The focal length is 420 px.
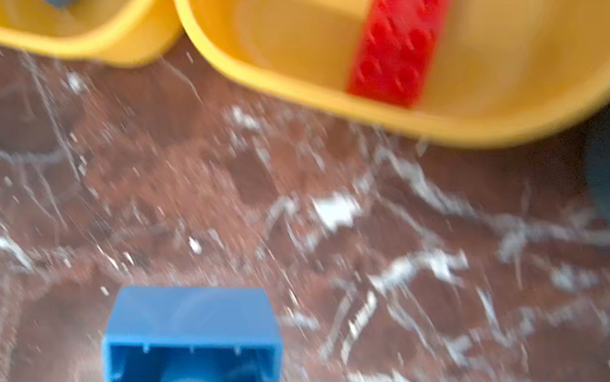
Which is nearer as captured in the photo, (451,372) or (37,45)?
(37,45)

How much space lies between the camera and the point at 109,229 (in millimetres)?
238

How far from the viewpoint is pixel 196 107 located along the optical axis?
23.5cm

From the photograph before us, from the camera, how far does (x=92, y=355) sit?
23.8cm

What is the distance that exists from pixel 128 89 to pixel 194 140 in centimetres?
5.2

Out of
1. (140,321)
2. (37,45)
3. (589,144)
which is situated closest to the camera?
(140,321)

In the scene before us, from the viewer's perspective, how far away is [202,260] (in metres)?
0.234

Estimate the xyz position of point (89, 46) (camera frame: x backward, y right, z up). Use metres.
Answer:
(-0.171, -0.095, 0.061)

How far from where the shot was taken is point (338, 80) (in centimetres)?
22.6

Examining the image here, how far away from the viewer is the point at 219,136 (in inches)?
9.20

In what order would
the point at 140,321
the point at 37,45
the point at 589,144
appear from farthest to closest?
the point at 589,144 → the point at 37,45 → the point at 140,321

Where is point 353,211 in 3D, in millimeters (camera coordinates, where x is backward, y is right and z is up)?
(-230, 21, -10)

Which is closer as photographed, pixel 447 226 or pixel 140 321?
pixel 140 321

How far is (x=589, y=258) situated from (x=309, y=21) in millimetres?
158

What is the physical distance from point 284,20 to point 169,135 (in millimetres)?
85

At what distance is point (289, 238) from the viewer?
0.231 metres

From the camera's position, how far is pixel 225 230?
0.766ft

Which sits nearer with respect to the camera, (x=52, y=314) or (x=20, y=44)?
(x=20, y=44)

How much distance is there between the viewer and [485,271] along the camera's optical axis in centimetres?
22.6

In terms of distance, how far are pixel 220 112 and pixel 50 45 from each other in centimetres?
9.5

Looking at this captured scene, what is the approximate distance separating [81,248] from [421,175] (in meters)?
0.194

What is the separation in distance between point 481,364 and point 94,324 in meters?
0.203

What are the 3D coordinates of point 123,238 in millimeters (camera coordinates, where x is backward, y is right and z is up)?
(-237, -108, -27)
